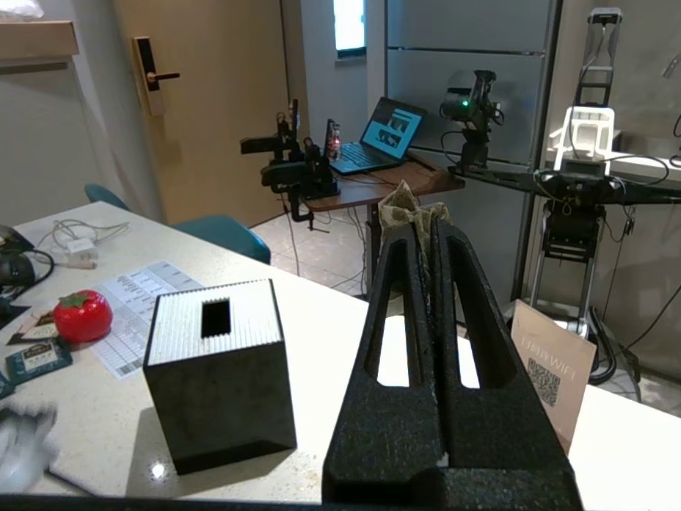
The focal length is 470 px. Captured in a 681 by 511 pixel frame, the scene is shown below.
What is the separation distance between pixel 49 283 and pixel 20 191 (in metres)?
1.366

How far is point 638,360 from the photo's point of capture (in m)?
1.433

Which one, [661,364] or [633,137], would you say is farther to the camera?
[633,137]

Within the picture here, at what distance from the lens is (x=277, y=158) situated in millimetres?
1692

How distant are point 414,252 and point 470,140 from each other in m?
1.374

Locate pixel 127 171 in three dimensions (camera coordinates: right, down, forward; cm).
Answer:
(-105.8, -41.9, 244.0)

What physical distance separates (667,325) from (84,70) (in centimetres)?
255.6

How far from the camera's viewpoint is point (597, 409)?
55.2cm

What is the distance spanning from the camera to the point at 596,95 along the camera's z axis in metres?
1.289

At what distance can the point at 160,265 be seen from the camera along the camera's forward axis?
3.218ft

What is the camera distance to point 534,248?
5.198 ft

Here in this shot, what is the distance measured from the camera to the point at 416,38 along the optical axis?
172.3 centimetres

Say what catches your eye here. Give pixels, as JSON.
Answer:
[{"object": "tea bag", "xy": [403, 210]}]

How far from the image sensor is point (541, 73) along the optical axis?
1449 mm

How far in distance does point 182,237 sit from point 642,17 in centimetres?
170.2

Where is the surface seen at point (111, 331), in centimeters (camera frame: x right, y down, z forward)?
(-36.1, 12.1, 77.9)

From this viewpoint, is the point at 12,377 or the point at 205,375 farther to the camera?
the point at 12,377

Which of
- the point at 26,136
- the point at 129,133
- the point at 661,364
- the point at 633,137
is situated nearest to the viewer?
the point at 661,364
